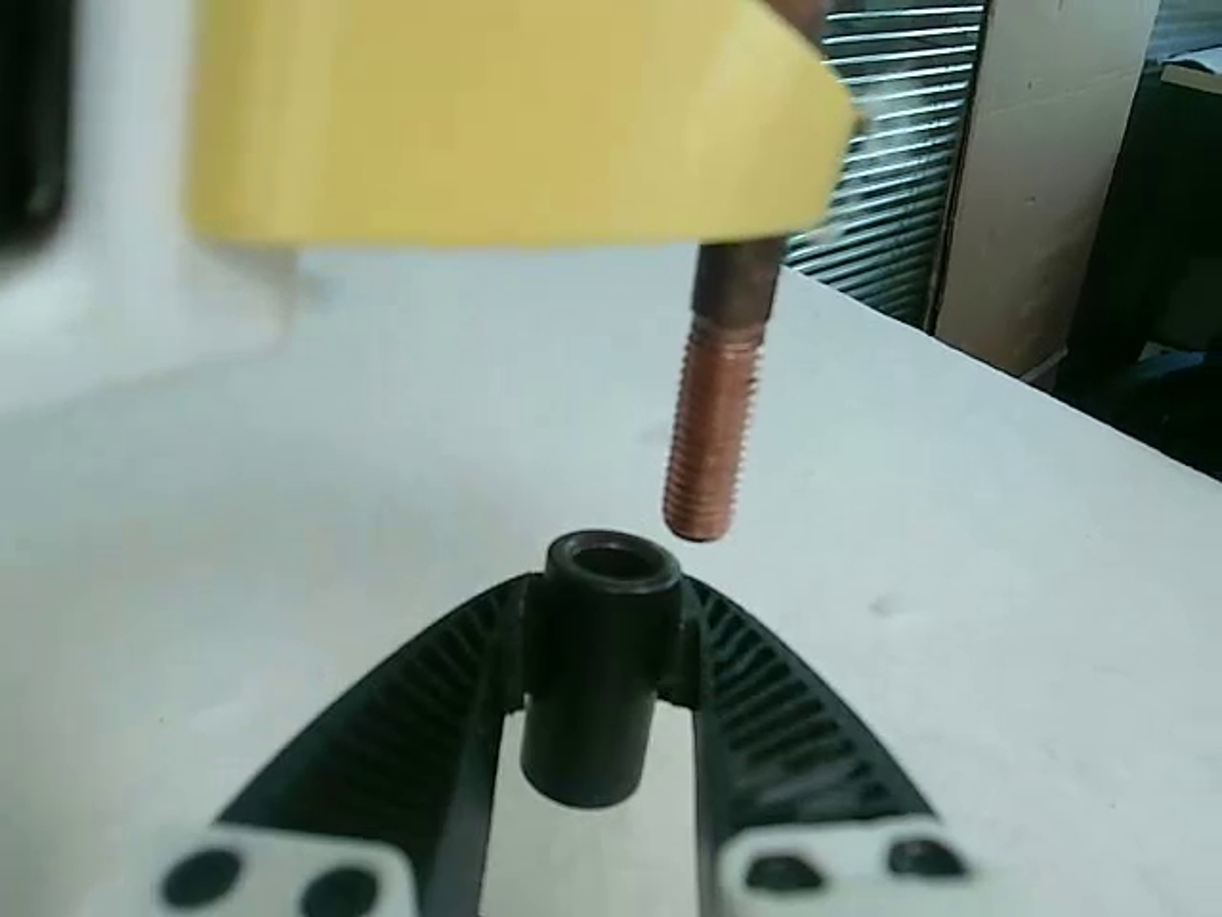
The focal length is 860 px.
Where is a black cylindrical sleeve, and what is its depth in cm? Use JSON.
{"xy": [602, 698], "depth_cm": 12.4}
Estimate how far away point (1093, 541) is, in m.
0.37
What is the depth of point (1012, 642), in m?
0.32
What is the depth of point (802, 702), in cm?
9.9
